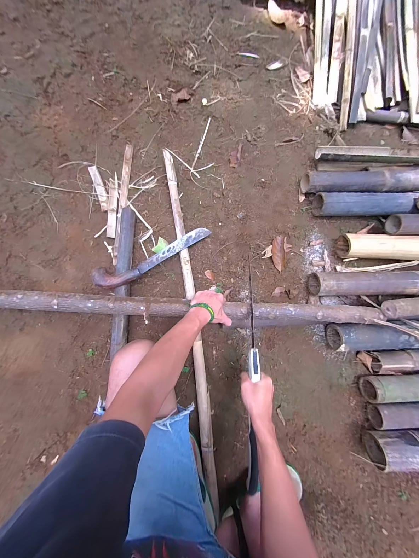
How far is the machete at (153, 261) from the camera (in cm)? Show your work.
Opposite edges: (93, 281), (210, 234)
Actual span ≈ 39.5 cm
Apparent span = √((210 - 93)² + (281 - 234)²) = 126 px
Focal length ≈ 200 px
Depth = focal length · actual span / apparent span = 200 · 39.5 / 126 = 62.7 cm
